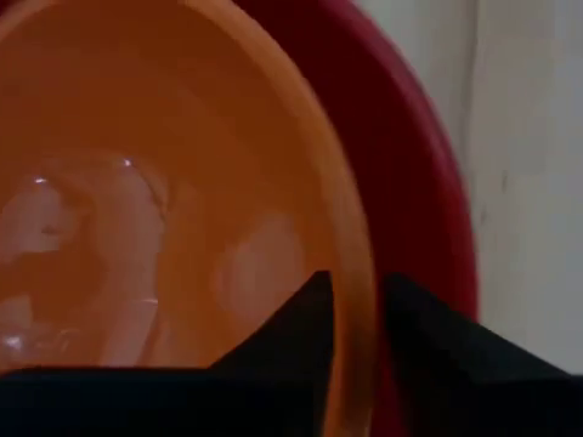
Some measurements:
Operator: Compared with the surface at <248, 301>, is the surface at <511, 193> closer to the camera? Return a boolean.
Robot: false
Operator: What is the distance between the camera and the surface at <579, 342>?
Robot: 20.1 centimeters
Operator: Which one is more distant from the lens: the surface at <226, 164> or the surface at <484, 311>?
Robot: the surface at <484, 311>
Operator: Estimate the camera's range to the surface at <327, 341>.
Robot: 6.9 centimeters
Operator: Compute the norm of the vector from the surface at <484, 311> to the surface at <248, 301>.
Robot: 14.5 centimeters
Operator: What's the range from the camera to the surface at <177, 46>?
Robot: 12.1 centimeters
